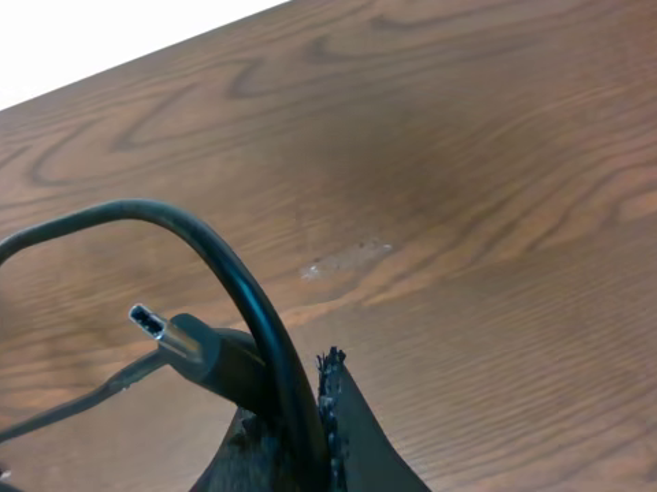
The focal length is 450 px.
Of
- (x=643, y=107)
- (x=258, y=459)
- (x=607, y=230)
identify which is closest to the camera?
(x=258, y=459)

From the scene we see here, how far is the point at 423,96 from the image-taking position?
0.441 metres

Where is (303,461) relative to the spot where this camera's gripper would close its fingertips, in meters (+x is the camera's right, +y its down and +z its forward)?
(0.005, -0.003, -0.031)

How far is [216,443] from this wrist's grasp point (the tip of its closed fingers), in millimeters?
309

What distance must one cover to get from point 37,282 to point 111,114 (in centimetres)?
19.6

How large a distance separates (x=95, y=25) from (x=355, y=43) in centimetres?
27.2

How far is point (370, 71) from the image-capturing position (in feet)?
1.492

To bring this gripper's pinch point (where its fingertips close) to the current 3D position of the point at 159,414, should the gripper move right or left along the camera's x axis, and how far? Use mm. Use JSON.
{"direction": "left", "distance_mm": 138}

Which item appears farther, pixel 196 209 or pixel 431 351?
pixel 196 209

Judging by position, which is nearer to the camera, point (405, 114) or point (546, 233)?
point (546, 233)

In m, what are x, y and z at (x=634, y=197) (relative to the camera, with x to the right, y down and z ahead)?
(0.256, -0.041, 0.393)

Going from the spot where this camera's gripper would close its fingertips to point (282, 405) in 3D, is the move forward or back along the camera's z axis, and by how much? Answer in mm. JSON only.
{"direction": "back", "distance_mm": 17}

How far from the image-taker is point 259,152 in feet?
1.440

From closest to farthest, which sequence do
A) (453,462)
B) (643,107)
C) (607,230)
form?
(453,462)
(607,230)
(643,107)

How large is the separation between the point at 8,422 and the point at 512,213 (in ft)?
1.605

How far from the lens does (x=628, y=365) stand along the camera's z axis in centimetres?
35.5

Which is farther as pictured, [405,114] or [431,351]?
[405,114]

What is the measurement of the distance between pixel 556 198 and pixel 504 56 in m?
0.154

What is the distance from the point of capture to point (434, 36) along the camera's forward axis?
46.0 centimetres

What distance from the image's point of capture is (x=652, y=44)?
0.434 metres

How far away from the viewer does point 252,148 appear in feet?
1.447

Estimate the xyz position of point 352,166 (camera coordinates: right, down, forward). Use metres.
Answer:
(0.022, -0.076, 0.425)

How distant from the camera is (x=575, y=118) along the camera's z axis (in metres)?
0.419

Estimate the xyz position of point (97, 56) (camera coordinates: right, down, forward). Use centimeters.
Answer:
(-25.9, -21.3, 47.4)

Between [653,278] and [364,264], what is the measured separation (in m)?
0.227

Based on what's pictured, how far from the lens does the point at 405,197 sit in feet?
1.350

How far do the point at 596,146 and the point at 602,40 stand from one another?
115 mm
